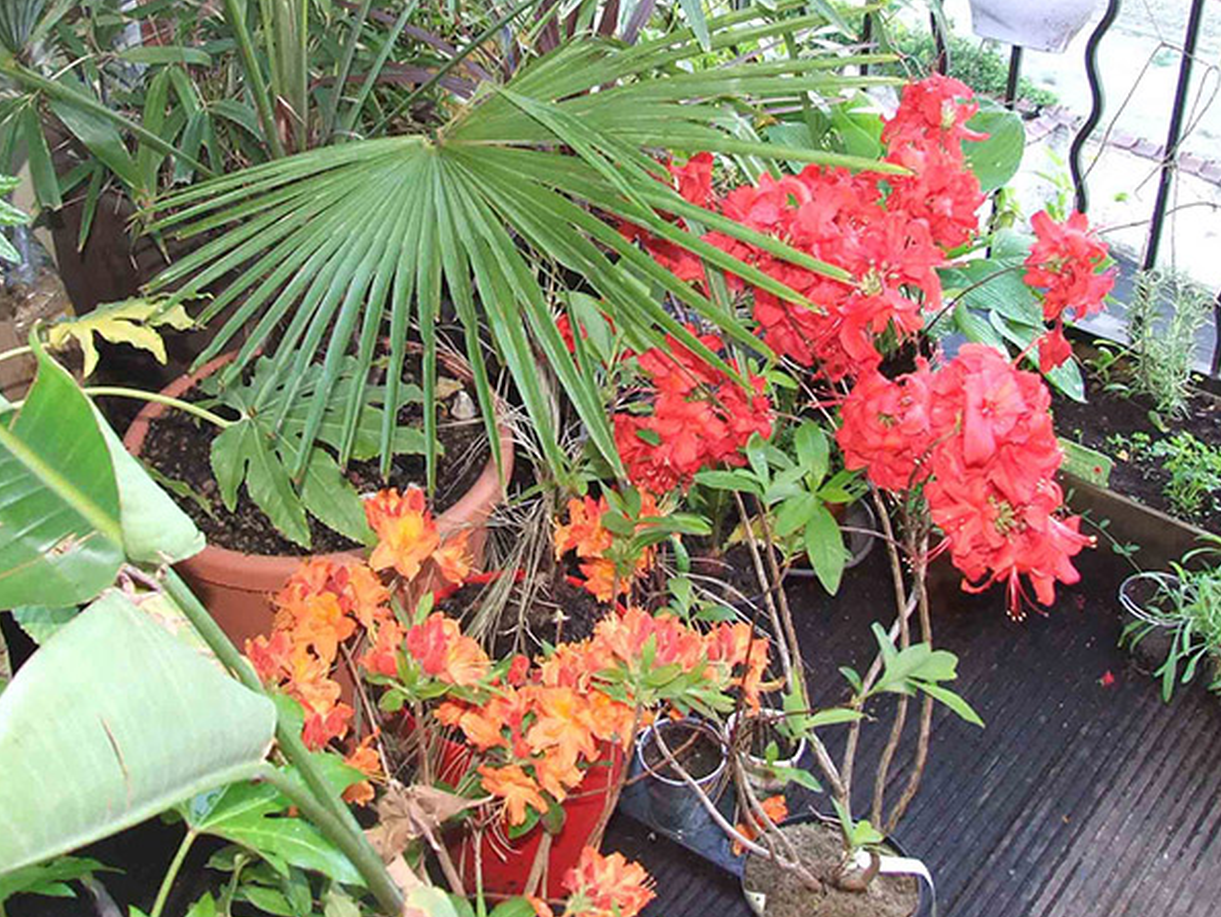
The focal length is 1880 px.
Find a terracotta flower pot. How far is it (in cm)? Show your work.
Pixel: (268, 574)
Edge pixels: (177, 566), (506, 488)
Apparent size = sqrt((506 - 177)^2 + (566 - 488)^2) = 338 px
Actual size ≈ 36.8 cm
Depth = focal length * actual size / apparent size = 1880 * 36.8 / 338 = 204.7 cm
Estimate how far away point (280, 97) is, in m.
2.123
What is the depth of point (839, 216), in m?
1.864
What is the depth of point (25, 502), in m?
1.213
